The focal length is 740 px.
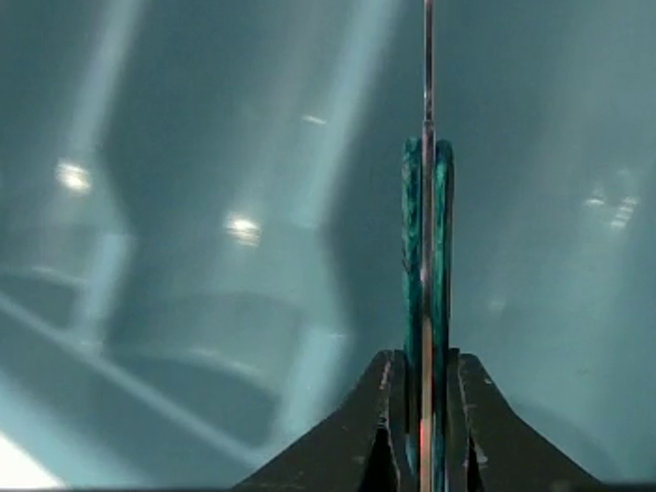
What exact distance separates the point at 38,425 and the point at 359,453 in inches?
7.71

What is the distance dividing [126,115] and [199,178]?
0.133 ft

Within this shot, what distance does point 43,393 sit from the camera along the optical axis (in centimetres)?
27.5

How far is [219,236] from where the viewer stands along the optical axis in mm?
326

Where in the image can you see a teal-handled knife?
(430, 225)

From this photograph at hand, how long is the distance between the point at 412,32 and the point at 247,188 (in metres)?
0.132

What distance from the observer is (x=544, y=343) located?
0.756 ft

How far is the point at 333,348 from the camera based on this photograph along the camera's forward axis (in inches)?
9.01

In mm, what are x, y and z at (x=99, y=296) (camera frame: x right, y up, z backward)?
(-90, -20, -308)

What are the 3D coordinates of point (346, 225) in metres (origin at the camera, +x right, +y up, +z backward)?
(0.006, 0.006, -0.216)

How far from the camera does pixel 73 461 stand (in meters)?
0.241

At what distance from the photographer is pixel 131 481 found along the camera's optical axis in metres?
0.227

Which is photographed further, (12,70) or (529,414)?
(12,70)

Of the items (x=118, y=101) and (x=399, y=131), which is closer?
(x=399, y=131)

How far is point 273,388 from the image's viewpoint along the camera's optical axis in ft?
0.996

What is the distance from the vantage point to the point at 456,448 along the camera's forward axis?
108 mm

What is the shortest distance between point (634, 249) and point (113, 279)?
0.659 feet

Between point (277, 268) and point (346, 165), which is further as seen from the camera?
point (277, 268)
